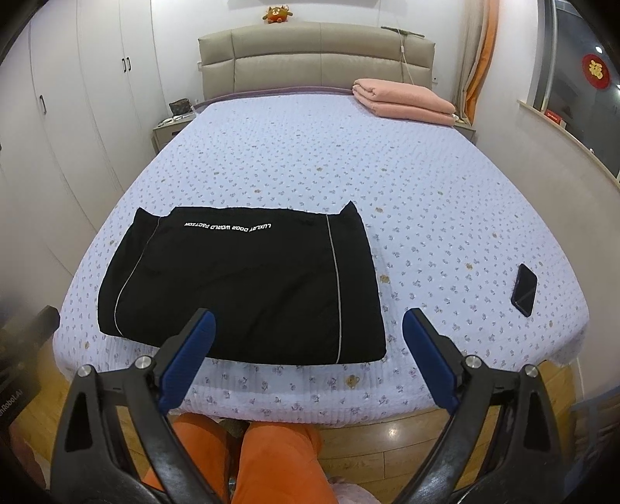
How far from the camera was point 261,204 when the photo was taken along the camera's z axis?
2.036ft

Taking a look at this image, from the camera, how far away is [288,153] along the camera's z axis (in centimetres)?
83.3

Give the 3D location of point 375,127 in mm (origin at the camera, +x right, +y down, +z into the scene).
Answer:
(353, -634, 1066)

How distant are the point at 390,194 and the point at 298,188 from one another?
0.263m

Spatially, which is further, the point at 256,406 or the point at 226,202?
the point at 226,202

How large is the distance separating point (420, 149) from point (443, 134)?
43.3cm

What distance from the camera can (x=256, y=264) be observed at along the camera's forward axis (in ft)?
1.192

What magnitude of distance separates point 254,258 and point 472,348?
422 mm

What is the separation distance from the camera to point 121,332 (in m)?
0.312

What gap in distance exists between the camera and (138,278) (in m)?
0.352

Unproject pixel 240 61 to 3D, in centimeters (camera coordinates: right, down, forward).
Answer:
(-54.6, -158.4, 146.1)

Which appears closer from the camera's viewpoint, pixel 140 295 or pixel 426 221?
pixel 140 295

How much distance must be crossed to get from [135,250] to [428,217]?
0.708 meters

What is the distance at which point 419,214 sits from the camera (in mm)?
581

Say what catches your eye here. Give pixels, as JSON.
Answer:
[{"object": "black phone", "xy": [524, 289]}]

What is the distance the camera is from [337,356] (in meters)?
0.301

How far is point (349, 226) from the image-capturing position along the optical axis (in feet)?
1.380

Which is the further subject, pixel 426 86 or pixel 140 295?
pixel 426 86
